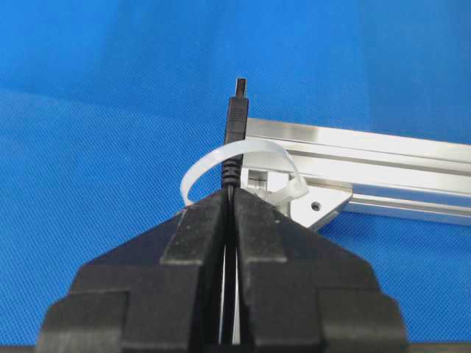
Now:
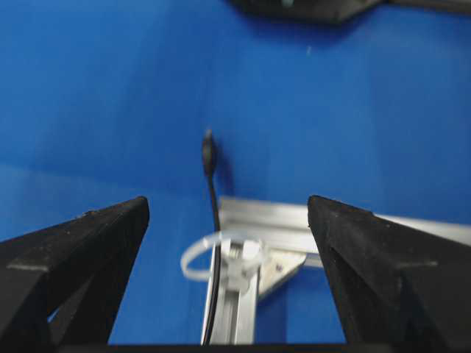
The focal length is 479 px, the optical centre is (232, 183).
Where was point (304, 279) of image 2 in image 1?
[344, 229]
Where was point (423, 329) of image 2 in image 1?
on the gripper
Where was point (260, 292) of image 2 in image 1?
hidden
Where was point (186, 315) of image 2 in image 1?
hidden
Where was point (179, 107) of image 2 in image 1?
[184, 25]
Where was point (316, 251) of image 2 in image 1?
[365, 187]
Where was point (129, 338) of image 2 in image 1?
hidden
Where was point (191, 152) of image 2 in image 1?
[199, 75]
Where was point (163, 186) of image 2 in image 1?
[163, 114]
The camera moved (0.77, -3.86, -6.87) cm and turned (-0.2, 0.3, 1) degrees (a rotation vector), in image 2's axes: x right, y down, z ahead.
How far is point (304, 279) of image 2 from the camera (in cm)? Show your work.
Same point in image 1: (344, 229)
Lens distortion: small
Without the rotation = (344, 229) rotated by (0.2, -0.3, -1) degrees = (342, 225)
Disparity in y = 225 - 279 = -54 px
Pixels from centre = 225 - 183 = 42 px
Depth = (focal length × move down - pixels from centre × move ahead) / disparity = (479 × (-3.86) - 42 × (-6.87)) / (-54) = (-1848.94 - (-288.54)) / (-54) = -1560.4 / (-54) = 28.9 cm
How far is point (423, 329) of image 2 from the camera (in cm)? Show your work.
Same point in image 1: it moves with the camera, so can't triangulate
Depth by eye ≈ 8.1 cm
